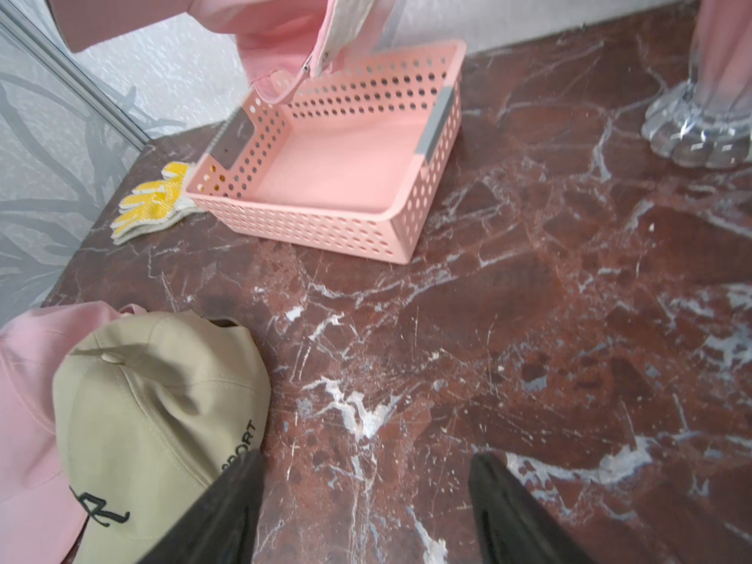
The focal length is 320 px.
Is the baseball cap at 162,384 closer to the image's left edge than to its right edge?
yes
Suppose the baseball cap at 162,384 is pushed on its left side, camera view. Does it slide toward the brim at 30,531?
no
